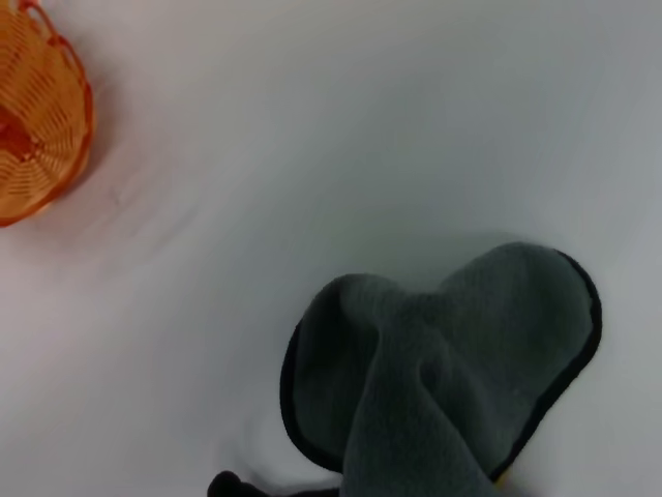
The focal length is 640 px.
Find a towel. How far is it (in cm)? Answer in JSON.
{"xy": [433, 383], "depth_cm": 24.5}
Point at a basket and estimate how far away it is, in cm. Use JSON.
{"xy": [36, 115], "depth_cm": 34.8}
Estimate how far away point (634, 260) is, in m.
0.343
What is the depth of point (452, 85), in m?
0.352
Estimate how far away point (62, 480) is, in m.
0.356
